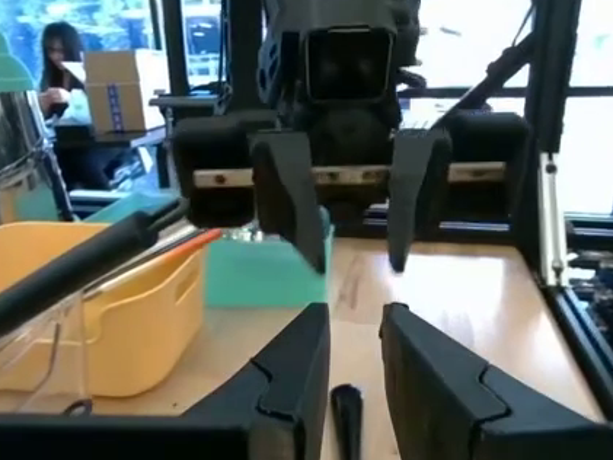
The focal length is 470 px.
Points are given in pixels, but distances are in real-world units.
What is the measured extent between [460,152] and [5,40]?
53.3 cm

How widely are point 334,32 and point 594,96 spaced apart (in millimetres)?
3344

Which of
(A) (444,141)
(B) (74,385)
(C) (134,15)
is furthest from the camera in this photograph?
(C) (134,15)

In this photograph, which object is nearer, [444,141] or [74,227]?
[444,141]

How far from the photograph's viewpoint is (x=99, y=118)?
208.0 centimetres

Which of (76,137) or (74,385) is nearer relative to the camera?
(74,385)

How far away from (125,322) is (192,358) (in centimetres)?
8.8

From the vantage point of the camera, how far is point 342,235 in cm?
60.8

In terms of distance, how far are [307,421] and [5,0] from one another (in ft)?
14.015

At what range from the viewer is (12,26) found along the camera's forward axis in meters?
3.413

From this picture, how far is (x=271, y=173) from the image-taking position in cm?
23.8

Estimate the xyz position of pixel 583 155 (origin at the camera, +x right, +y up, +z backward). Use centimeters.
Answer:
(180.5, 48.9, -305.7)

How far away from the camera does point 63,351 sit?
29.4cm

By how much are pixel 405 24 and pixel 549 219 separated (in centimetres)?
33.3

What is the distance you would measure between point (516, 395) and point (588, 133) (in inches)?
138.01

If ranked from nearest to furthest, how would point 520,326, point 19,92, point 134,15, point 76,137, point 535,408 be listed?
point 535,408 → point 520,326 → point 19,92 → point 76,137 → point 134,15

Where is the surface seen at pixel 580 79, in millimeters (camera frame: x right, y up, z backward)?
(1734, 954, -2976)

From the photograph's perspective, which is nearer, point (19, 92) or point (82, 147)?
point (19, 92)

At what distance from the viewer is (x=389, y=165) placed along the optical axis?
0.260m

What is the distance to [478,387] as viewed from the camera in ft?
0.217

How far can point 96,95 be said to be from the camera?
205.7 cm

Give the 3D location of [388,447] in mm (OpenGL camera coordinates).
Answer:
(48, -128, -272)

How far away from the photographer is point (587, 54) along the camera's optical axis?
2.933 meters
